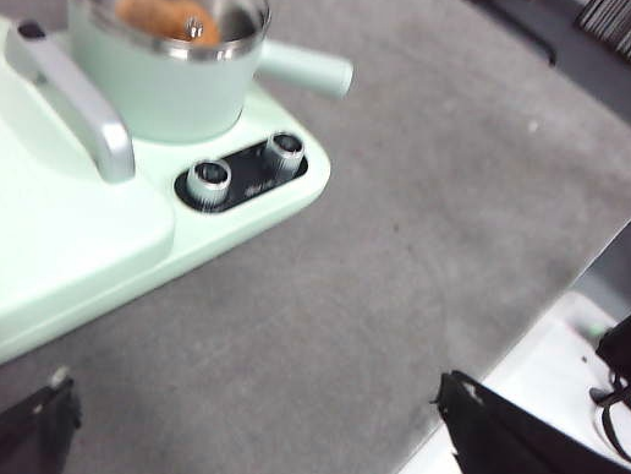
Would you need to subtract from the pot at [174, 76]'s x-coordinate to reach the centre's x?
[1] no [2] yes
1
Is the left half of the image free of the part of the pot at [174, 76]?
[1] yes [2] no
2
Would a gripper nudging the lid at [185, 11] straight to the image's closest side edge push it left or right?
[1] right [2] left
2
